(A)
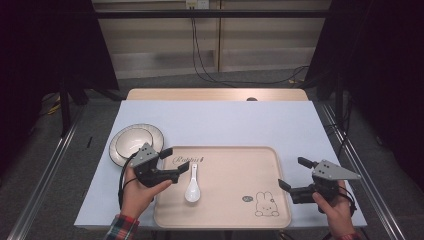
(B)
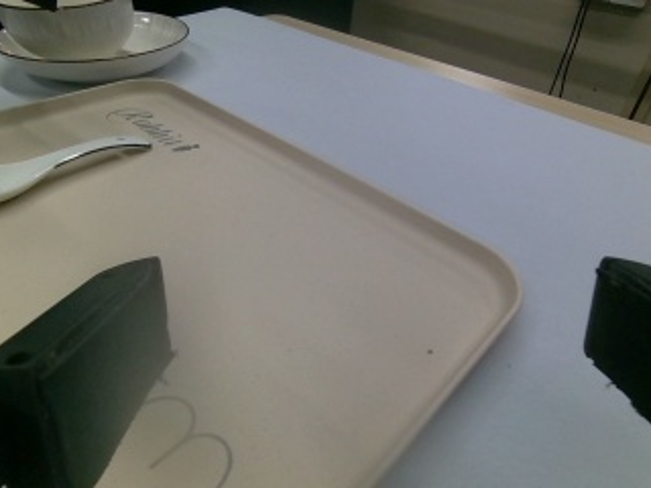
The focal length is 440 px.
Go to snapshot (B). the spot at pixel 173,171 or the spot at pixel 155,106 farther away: The spot at pixel 155,106
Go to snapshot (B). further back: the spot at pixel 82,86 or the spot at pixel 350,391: The spot at pixel 82,86
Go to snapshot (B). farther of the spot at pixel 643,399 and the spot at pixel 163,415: The spot at pixel 163,415
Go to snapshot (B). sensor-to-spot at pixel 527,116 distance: 391 millimeters
